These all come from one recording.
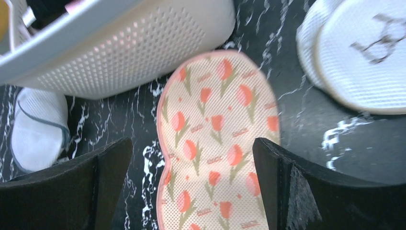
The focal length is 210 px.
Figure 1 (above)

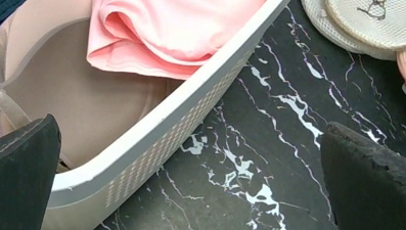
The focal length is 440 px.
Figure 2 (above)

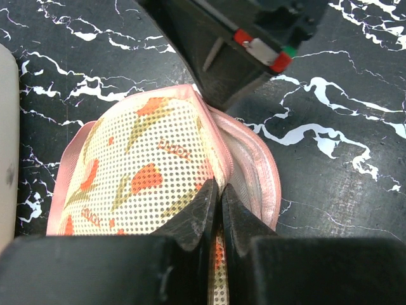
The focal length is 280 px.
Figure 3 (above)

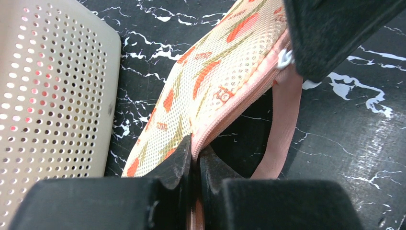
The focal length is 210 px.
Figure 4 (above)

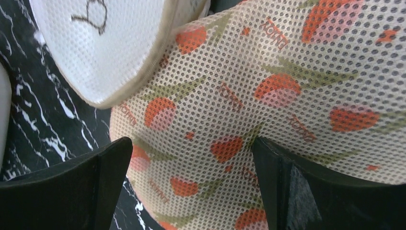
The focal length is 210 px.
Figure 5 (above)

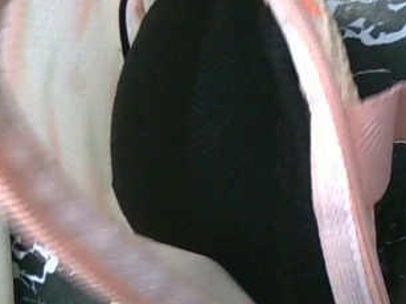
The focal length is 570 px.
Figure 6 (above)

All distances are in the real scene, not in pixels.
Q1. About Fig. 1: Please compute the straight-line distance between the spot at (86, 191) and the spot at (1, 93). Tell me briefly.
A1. Roughly 0.729 meters.

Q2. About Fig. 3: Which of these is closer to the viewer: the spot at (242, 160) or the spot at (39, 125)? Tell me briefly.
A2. The spot at (242, 160) is in front.

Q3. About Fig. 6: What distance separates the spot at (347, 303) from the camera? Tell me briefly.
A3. Looks like 0.115 meters.

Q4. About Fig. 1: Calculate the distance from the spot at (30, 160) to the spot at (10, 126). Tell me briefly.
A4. Best guess: 0.190 meters.

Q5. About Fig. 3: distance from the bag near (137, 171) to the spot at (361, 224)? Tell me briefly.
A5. The distance is about 0.169 meters.

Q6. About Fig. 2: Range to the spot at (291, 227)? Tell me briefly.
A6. It's roughly 0.441 meters from the lens.

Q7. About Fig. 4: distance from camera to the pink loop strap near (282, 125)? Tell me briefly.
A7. Looks like 0.212 meters.

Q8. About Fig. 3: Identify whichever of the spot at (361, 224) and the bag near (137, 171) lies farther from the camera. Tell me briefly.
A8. It would be the spot at (361, 224).

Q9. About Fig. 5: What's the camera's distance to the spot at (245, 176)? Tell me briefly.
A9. The depth is 0.147 meters.

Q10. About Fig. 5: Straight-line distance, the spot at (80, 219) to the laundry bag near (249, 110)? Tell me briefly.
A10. 0.106 meters or so.

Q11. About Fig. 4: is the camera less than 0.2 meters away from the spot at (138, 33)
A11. No

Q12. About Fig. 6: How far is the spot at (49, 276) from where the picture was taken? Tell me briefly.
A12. That's 0.320 meters.

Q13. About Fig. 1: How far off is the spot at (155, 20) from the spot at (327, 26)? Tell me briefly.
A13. approx 0.211 meters

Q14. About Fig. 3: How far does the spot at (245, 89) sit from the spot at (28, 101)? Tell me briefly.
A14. It's about 0.262 meters.

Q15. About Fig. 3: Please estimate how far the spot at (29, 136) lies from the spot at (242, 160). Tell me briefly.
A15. The distance is about 0.240 meters.

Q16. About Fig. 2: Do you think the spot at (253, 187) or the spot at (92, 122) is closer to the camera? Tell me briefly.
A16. The nearer one is the spot at (92, 122).

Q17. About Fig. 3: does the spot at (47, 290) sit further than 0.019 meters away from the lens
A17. Yes

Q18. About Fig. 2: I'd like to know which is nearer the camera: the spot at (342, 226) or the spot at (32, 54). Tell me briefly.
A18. The spot at (342, 226) is nearer the lens.

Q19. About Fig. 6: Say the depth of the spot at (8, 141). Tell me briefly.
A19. I'd estimate 0.093 meters.

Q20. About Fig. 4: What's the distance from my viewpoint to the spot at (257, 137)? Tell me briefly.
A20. About 0.227 meters.

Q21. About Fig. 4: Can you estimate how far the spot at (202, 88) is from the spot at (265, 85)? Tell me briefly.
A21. About 0.041 meters, straight-line.

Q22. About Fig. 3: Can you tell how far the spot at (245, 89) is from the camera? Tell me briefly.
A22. I'd estimate 0.133 meters.

